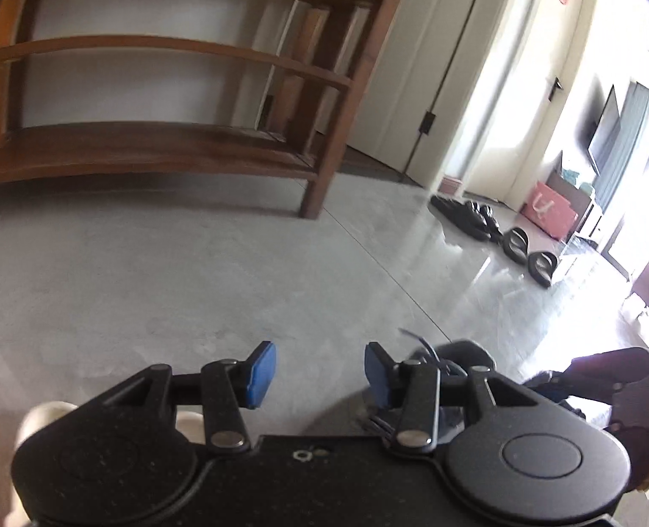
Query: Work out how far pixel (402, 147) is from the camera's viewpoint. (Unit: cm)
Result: 128.7 cm
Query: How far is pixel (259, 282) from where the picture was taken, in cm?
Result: 42.1 cm
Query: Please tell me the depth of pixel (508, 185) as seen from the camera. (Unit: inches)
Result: 72.6 in
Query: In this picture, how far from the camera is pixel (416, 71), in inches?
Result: 44.4 in
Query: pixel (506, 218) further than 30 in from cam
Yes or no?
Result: yes
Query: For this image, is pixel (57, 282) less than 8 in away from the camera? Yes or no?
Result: no
